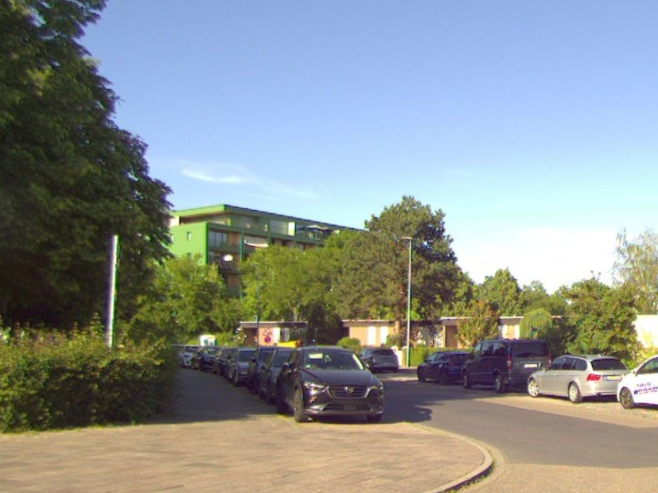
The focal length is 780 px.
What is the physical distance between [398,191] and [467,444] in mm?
53457

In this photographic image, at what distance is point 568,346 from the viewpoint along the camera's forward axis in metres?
32.1

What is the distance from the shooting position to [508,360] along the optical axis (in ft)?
89.8

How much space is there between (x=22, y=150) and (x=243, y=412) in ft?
19.8

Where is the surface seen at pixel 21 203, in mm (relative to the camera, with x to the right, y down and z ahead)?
(-5325, -653, 15836)

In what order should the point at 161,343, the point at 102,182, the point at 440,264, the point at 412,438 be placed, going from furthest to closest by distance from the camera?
the point at 440,264
the point at 102,182
the point at 161,343
the point at 412,438

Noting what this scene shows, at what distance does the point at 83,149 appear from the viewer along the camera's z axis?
1881 cm

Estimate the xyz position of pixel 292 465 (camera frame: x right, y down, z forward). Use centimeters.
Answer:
(-40, 237, 892)

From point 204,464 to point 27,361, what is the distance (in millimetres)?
5209

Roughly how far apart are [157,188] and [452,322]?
44029 mm

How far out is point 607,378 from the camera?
72.2 ft

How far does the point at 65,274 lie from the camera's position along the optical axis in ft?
52.5

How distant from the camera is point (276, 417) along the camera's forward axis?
15.3 m

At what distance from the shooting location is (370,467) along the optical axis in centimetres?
870

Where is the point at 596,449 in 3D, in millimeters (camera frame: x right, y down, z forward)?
(3771, 2774, 10535)

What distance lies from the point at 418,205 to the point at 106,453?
52.1 meters

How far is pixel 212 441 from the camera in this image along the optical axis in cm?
1128

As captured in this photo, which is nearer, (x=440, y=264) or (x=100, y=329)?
(x=100, y=329)

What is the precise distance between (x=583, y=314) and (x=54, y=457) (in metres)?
25.4

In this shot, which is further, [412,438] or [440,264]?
[440,264]

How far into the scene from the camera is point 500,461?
388 inches

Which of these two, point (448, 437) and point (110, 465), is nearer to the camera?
point (110, 465)

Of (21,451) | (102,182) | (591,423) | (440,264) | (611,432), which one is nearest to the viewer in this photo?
(21,451)
